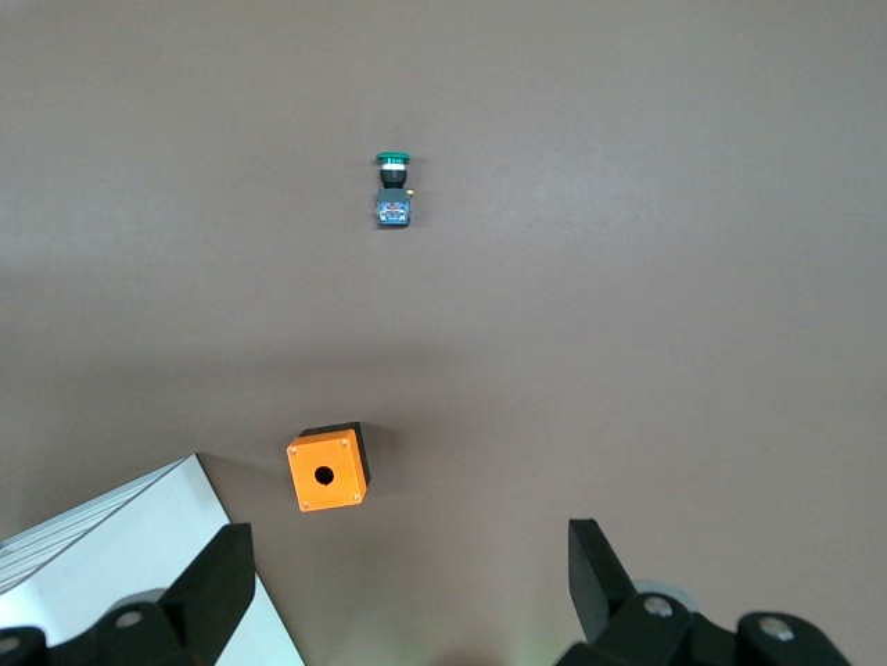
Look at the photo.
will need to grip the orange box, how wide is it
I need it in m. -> Around 0.08 m, I'd say.
